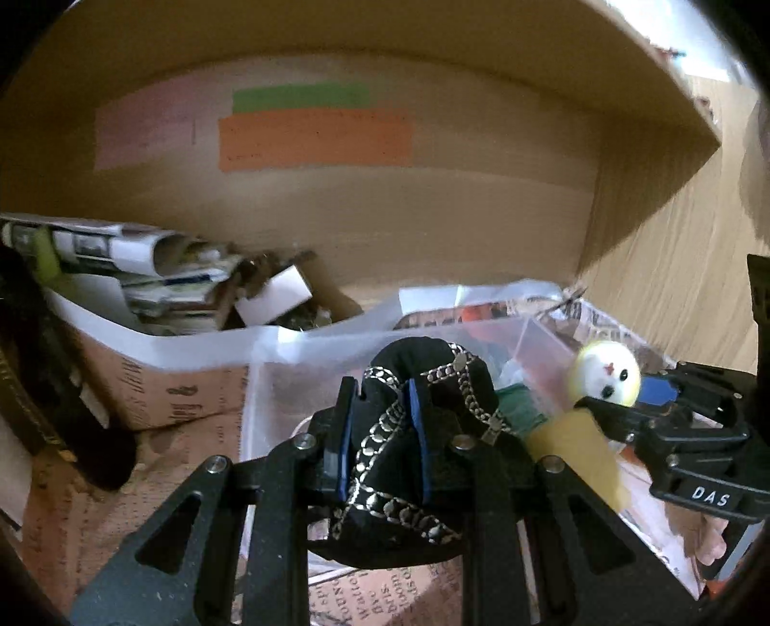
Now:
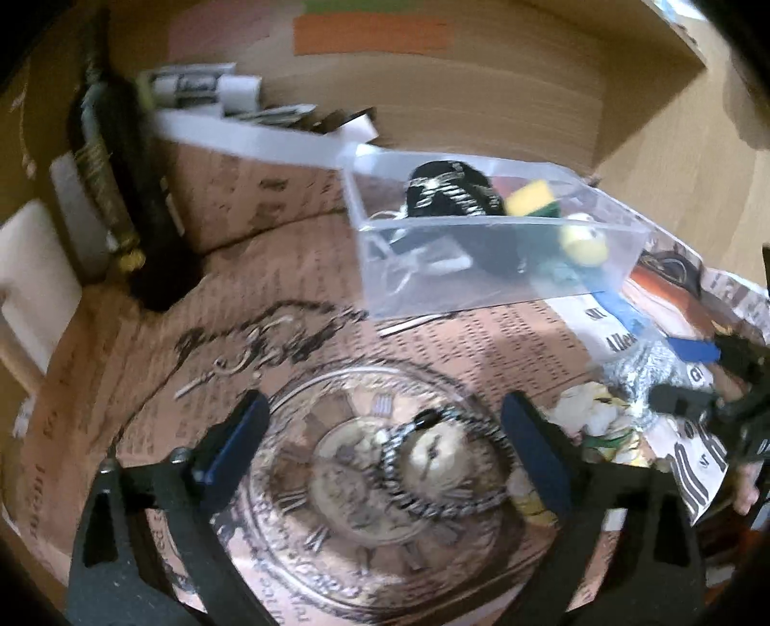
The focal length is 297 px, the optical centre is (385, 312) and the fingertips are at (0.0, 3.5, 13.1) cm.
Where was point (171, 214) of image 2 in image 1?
[90, 408]
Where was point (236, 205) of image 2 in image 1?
[150, 404]
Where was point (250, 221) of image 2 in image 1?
[170, 416]
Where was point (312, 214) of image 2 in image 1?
[235, 407]
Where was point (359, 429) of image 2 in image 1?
out of view
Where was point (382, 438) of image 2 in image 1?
out of view
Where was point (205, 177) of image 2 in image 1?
[113, 373]
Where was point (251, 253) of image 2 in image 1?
[175, 451]
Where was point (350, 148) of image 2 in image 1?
[269, 335]
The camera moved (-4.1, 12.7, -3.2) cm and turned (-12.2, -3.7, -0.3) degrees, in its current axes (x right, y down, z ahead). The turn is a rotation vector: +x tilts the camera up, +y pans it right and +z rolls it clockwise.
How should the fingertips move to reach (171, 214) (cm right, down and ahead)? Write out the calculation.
Same point in image 1: (90, 408)
Lens distortion: too large to triangulate
Estimated depth ≈ 19.2 cm
Right of the camera ≈ -18.0 cm
Down from the camera ≈ -8.3 cm
From the fingertips = (right, down, depth) − fingertips = (-18.0, -8.3, 19.2) − (0.0, 3.5, 13.1) = (-18.0, -11.8, 6.1) cm
Would closing now pinch that exact spot? no
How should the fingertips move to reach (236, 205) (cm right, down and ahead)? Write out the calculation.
Same point in image 1: (150, 404)
Lens distortion: too large to triangulate
Estimated depth ≈ 22.8 cm
Right of the camera ≈ -13.3 cm
Down from the camera ≈ -9.5 cm
From the fingertips = (right, down, depth) − fingertips = (-13.3, -9.5, 22.8) − (0.0, 3.5, 13.1) = (-13.3, -13.0, 9.7) cm
Would closing now pinch that exact spot? no
